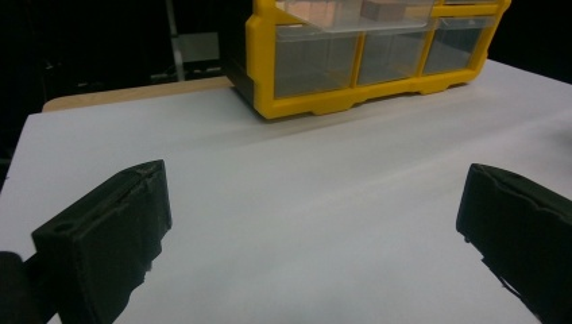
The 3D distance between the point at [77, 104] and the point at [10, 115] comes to 1218 mm.
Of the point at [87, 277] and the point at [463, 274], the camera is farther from the point at [463, 274].
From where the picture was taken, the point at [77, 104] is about 408 mm away.
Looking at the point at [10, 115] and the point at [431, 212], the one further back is the point at [10, 115].
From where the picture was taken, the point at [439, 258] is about 208 mm away.
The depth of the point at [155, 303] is 173 mm.
